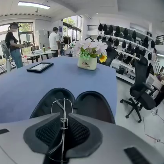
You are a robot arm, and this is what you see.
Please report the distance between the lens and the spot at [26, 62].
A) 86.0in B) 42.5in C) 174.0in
A) 86.0in
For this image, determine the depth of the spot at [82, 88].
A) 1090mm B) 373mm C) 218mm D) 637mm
C) 218mm
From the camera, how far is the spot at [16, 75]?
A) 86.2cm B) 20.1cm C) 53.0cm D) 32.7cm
B) 20.1cm
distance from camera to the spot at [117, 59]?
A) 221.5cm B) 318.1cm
A) 221.5cm
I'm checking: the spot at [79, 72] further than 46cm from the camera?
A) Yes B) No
B) No
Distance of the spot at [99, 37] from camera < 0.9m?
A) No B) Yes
A) No
